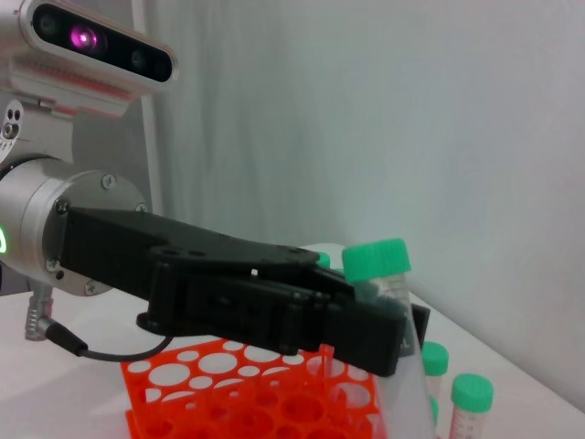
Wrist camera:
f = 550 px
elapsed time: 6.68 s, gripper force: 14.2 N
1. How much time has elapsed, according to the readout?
6.68 s
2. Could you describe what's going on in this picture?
A black gripper on a silver robot arm is holding a plastic tube over a white table. A red plastic rack with round holes sits below it, and more capped tubes stand nearby. A pale wall or panel fills the background.
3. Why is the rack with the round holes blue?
It isn't blue; it's red.
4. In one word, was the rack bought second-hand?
Unknown
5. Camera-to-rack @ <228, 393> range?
16.3 in
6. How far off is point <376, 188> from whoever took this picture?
26.5 in
